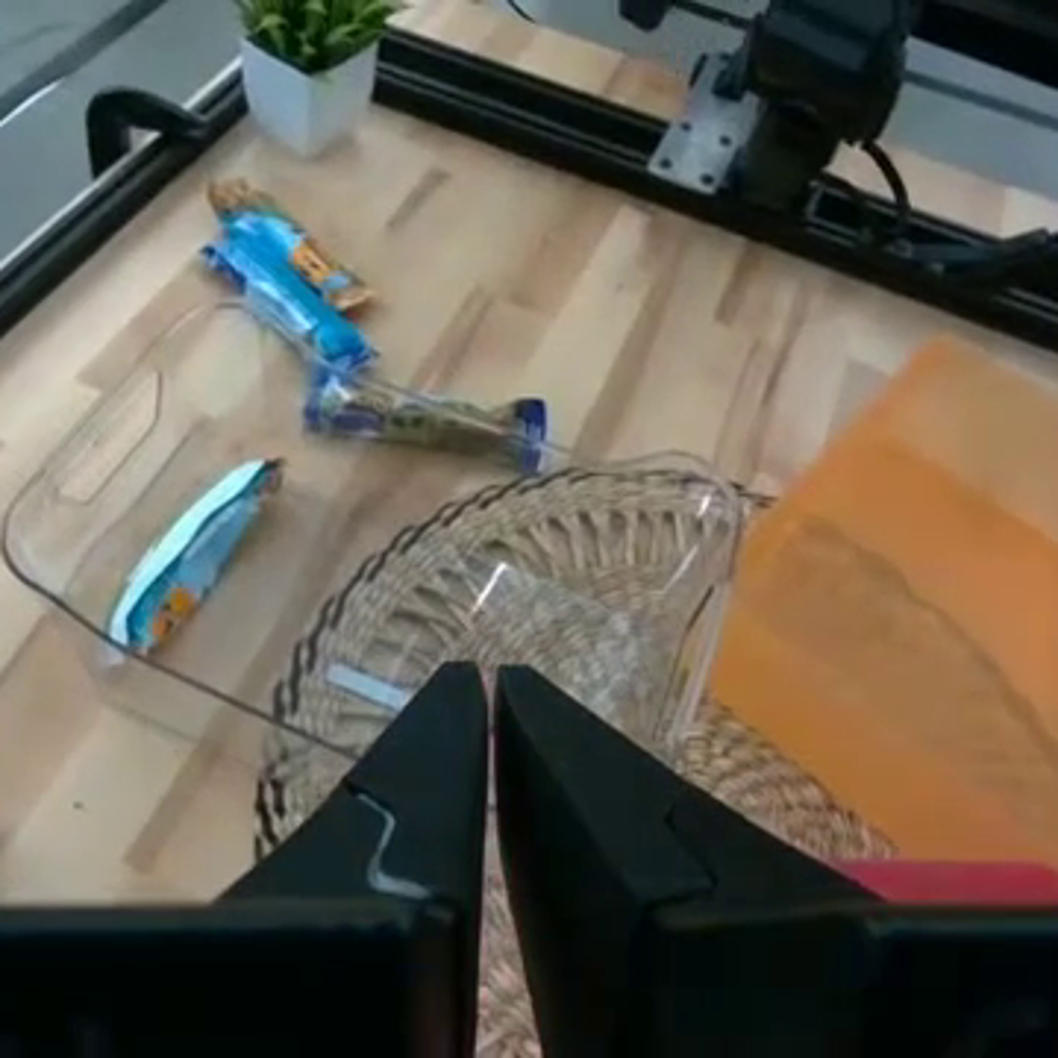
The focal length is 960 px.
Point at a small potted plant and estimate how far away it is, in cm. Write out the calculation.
Pixel: (298, 69)
Opposite edges: (245, 77), (371, 77)
Apparent span = 371 - 245 = 126 px
Real span: about 8.3 cm
Distance = focal length * real span / apparent span = 960 * 8.3 / 126 = 63.2 cm
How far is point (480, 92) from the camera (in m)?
0.707
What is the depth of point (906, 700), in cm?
45.6
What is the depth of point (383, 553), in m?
0.475
